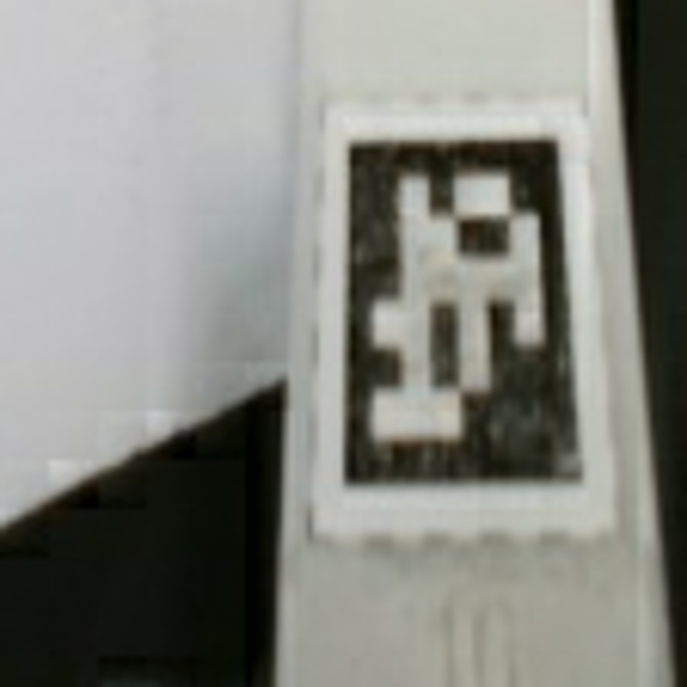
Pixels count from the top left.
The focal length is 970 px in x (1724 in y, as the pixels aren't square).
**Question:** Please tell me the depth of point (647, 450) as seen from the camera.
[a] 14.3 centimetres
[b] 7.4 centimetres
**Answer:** b

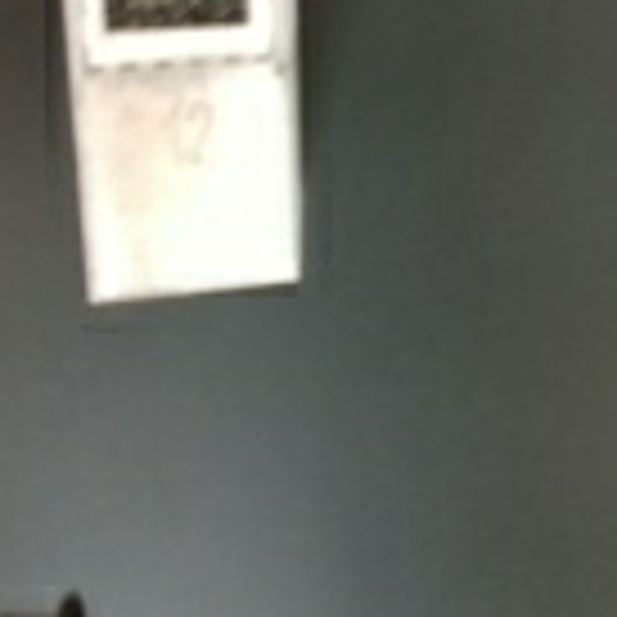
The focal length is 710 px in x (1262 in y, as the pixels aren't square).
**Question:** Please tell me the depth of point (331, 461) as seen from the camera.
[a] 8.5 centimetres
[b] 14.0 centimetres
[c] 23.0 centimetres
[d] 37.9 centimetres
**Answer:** b

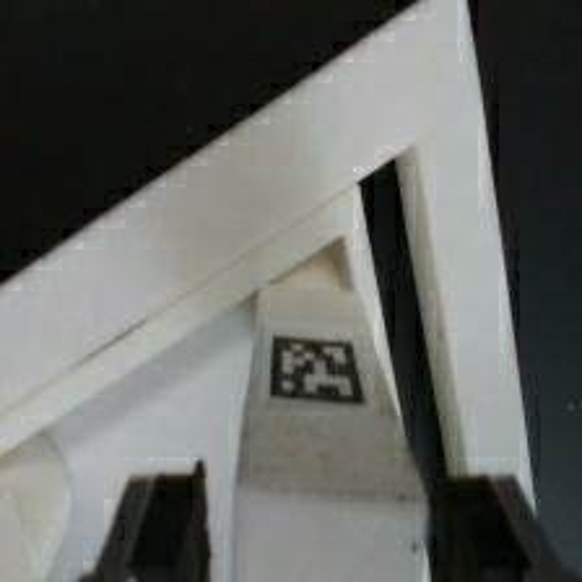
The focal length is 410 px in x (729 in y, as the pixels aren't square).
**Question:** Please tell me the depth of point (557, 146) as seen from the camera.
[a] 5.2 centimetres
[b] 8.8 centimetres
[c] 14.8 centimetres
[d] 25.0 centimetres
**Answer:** c

